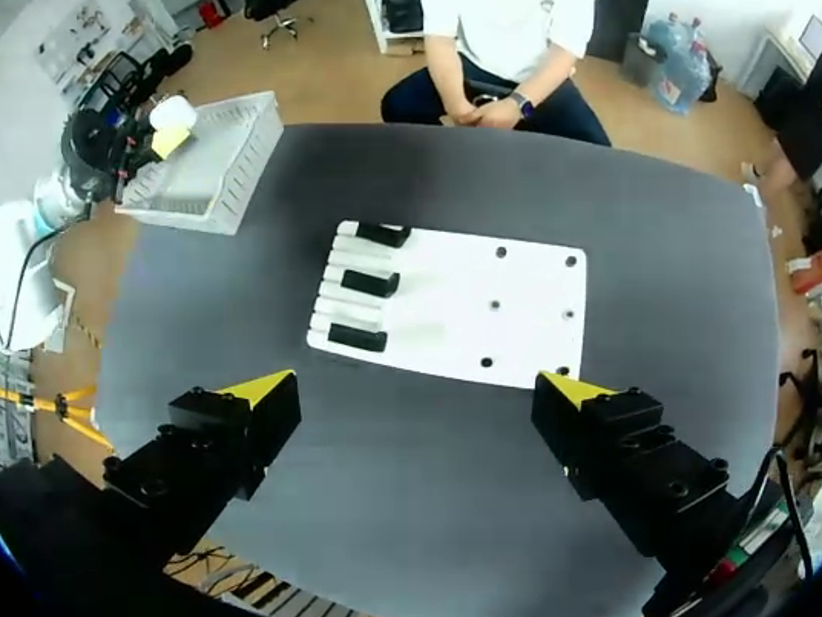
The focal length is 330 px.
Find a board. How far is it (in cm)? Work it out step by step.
Position in the image: (460, 315)
Endpoints: (440, 377), (458, 234)
Size in pixels = √((458 − 440)² + (377 − 234)²) = 144 px
Physical size ≈ 15.9 cm
Distance = focal length × physical size / size in pixels = 330 × 15.9 / 144 = 36.4 cm
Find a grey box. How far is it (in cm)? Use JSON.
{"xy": [206, 158], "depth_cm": 51.8}
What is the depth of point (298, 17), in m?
2.28
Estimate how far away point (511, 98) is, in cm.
67.2
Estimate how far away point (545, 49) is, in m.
0.70
